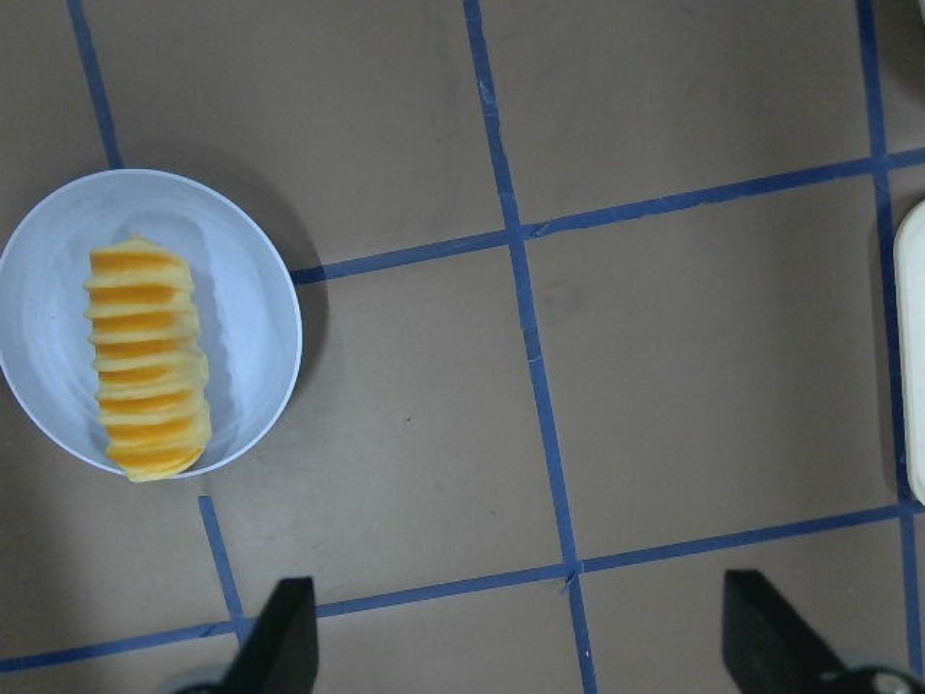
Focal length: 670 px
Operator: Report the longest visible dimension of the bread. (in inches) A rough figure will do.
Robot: 6 inches.
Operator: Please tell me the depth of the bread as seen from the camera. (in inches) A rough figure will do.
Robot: 16 inches.
